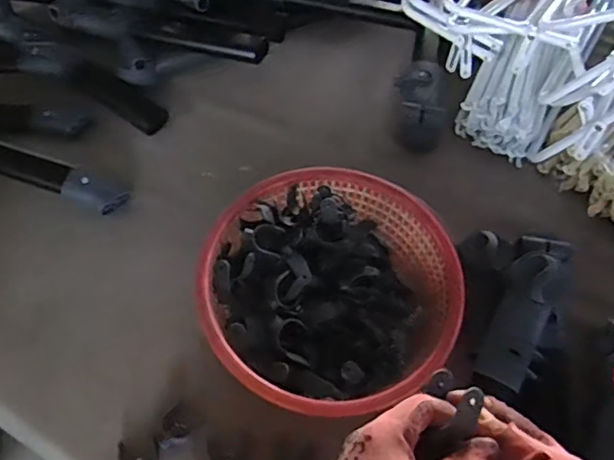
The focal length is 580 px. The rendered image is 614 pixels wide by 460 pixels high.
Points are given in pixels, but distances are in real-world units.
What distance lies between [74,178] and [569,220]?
27.76 inches

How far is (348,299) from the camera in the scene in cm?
69.5

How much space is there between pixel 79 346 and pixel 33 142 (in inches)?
12.00

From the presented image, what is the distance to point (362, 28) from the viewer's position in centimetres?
95.1

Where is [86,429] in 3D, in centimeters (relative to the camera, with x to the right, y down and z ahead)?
(-24.7, 22.3, 64.6)

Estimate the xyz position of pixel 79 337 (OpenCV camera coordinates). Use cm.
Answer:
(-28.0, 13.3, 71.2)

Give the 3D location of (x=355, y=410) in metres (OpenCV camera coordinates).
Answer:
(0.049, 0.181, 0.579)

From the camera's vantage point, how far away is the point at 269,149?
0.892m

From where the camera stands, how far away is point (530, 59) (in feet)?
2.794

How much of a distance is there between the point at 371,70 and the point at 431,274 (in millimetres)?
392

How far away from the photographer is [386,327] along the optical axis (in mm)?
727

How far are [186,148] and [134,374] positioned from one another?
34.6 centimetres

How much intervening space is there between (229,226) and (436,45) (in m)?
0.527

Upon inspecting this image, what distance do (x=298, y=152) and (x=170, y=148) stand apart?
0.195m

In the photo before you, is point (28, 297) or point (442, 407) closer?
point (442, 407)

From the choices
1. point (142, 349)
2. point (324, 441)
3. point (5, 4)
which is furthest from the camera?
point (5, 4)

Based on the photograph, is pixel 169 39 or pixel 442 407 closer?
pixel 442 407

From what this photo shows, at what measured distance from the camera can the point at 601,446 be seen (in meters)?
0.623

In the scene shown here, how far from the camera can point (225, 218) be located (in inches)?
27.53

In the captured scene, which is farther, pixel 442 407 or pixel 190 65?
pixel 190 65

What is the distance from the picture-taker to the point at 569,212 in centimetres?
84.6

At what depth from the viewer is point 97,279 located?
756mm

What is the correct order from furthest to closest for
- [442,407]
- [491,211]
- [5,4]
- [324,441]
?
[5,4] > [491,211] > [324,441] > [442,407]
